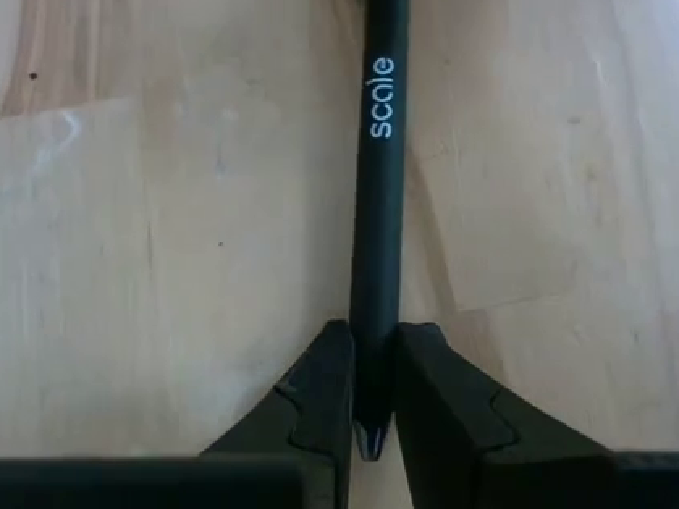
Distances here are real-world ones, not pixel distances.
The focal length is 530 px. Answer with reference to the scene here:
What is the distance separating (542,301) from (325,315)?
45 millimetres

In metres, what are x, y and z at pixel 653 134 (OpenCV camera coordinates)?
(0.068, -0.026, 0.113)

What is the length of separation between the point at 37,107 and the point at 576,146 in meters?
0.118

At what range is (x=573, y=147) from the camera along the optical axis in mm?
113

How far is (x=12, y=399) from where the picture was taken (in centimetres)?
10.4

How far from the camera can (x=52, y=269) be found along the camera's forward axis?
0.353ft

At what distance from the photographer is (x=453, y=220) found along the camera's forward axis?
0.111 meters

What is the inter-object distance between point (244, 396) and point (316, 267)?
0.029 m

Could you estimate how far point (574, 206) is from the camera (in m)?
0.111

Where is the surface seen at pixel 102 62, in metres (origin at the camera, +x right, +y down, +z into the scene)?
(-0.053, -0.043, 0.117)

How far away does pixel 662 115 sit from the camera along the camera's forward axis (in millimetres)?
114

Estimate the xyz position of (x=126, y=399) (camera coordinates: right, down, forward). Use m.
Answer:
(-0.042, 0.029, 0.103)

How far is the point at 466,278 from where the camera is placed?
10.9cm

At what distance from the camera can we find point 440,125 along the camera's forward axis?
0.115m

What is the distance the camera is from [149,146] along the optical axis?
0.369 feet

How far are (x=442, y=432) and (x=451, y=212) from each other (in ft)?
0.174

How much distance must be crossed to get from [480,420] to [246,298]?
0.057 metres

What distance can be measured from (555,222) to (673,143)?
0.032 metres
